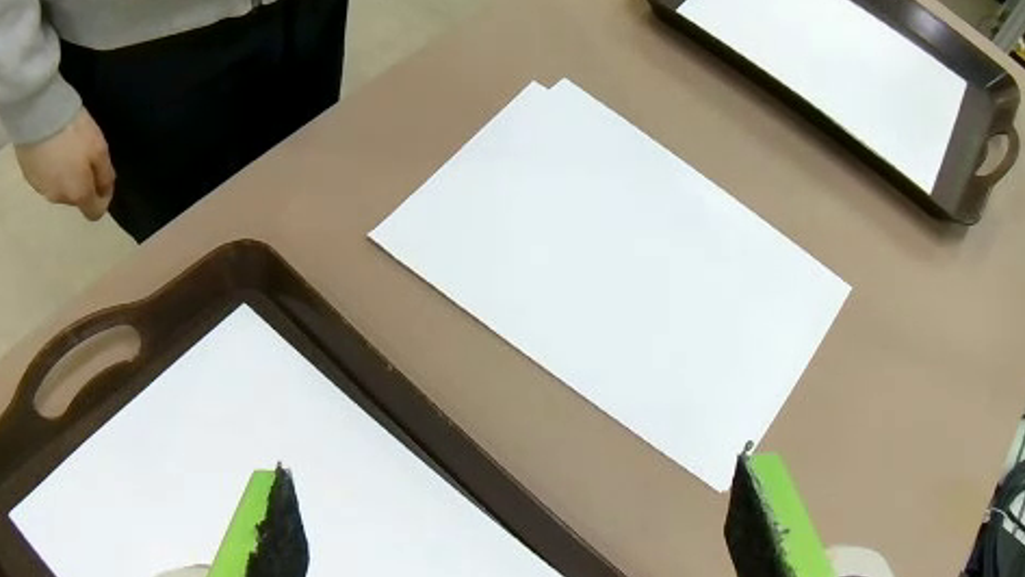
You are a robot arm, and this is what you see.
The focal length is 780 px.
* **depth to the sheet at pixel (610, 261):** 562 mm.
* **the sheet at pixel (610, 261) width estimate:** 301 mm.
